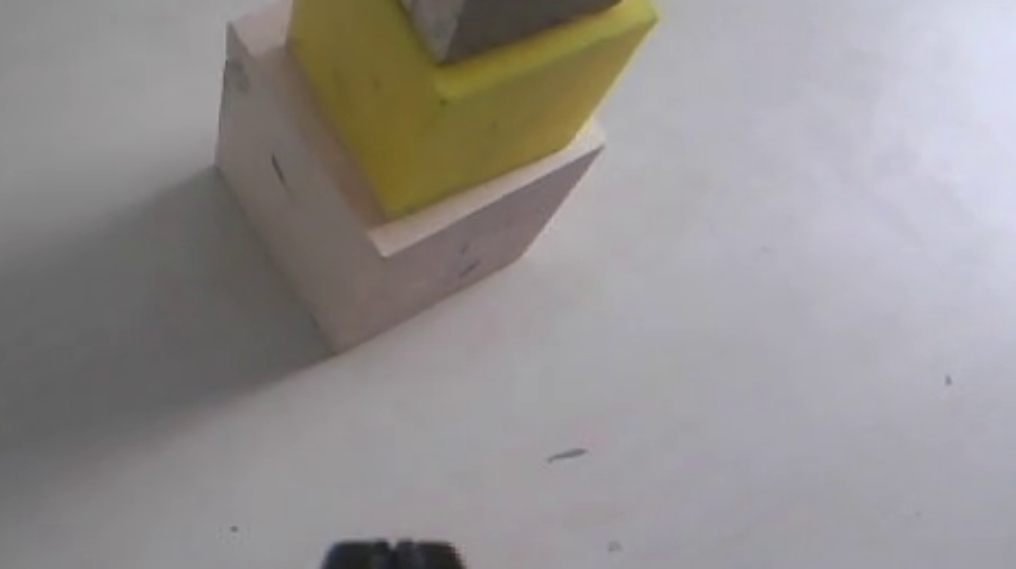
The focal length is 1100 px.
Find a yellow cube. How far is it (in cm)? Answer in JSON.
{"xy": [427, 126], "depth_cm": 24.6}
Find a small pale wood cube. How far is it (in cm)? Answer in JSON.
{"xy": [362, 268], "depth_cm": 30.3}
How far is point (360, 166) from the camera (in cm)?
28.9
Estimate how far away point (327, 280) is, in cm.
33.3
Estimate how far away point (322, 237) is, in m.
0.318
